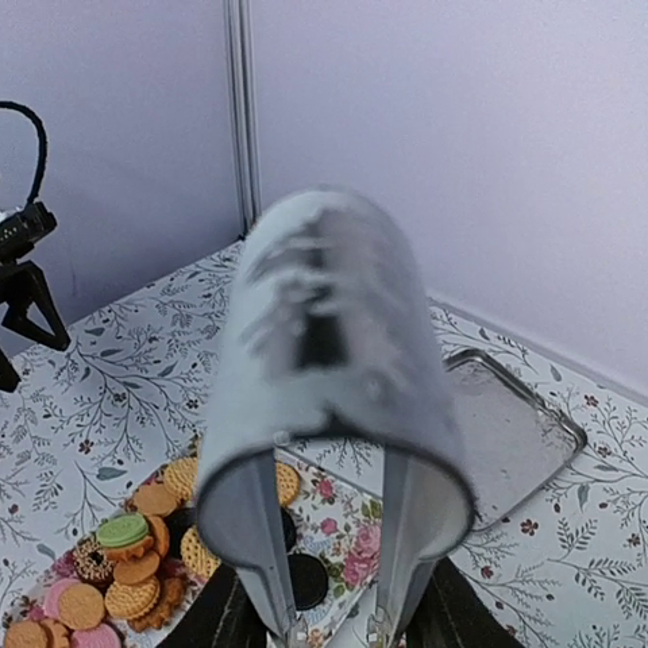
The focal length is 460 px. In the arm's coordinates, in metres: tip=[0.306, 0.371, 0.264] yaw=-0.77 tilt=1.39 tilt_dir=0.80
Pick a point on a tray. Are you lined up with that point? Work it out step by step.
Tray: at (336, 519)
Where the gripper would land if it went straight down: (334, 556)
Offset right in the picture ≈ 0.000 m
Offset up in the picture ≈ 0.156 m
Picture right, in the arm's axes = (cos(yaw), sin(yaw)) = (cos(-0.77), sin(-0.77)) = (0.718, -0.696)
Picture up, in the arm's axes = (-sin(yaw), cos(yaw)) = (0.696, 0.718)
Move = offset right × picture right + offset up × picture up = 0.000 × (0.718, -0.696) + 0.156 × (0.696, 0.718) = (0.109, 0.112) m
Target = tip + move = (0.306, 0.371) + (0.109, 0.112) = (0.415, 0.483) m
Distance to move = √(0.109² + 0.112²) = 0.156 m
Lined up (within 0.02 m)? 0.156 ≥ 0.02, so no
